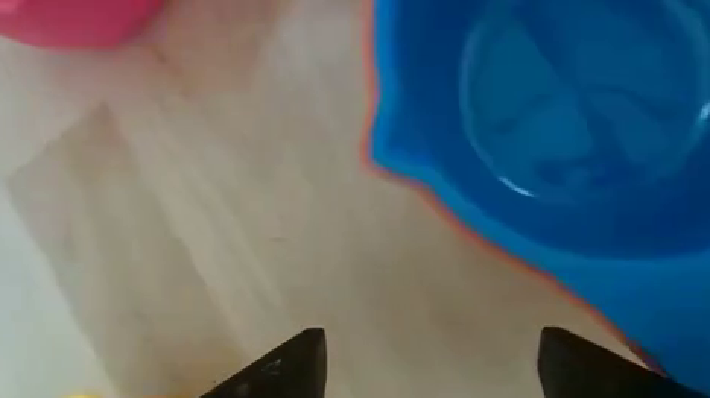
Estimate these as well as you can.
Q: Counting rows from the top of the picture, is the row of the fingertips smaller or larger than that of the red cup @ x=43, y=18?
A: The row number is larger for the fingertips.
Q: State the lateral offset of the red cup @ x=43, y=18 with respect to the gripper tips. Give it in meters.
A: 0.095 m to the left, approximately.
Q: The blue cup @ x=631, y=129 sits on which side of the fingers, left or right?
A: right
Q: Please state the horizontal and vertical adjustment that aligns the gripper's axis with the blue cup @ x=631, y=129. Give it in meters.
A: It's 0.043 m to the right and 0.048 m up in the gripper's frame.
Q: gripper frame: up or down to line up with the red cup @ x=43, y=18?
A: To aim directly at the red cup @ x=43, y=18, the end effector must shift, in its own frame, up.
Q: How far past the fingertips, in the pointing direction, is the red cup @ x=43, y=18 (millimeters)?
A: About 36 mm along the axis.
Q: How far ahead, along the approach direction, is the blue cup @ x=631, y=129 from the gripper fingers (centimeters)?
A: Roughly 1.6 cm ahead of the tips.
